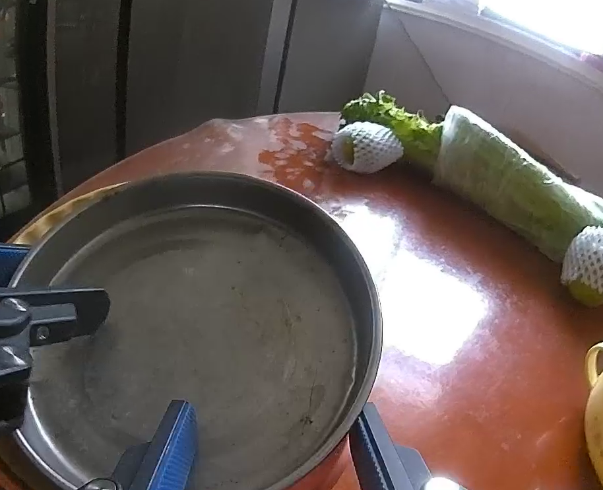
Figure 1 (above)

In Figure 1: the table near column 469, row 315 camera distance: 25 cm
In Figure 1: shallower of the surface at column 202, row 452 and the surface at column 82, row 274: the surface at column 202, row 452
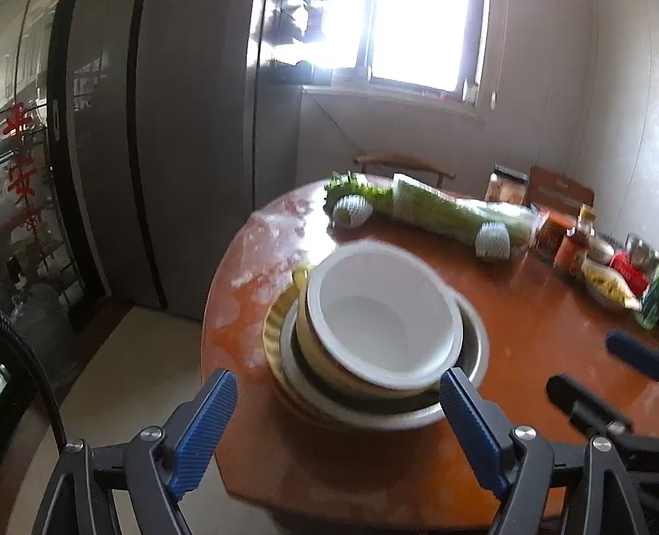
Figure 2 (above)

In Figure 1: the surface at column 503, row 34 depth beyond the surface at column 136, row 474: 102 cm
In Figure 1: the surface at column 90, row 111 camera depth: 118 cm
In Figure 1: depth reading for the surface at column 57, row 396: 12 cm
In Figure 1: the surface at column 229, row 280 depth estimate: 16 cm
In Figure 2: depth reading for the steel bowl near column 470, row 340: 19 cm
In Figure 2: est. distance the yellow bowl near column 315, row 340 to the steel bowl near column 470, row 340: 11 cm
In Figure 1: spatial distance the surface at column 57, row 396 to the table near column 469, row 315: 24 cm
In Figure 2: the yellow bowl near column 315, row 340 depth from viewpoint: 17 cm
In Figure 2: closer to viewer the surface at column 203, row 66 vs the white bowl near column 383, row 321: the white bowl near column 383, row 321
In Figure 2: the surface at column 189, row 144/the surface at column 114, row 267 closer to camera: the surface at column 189, row 144
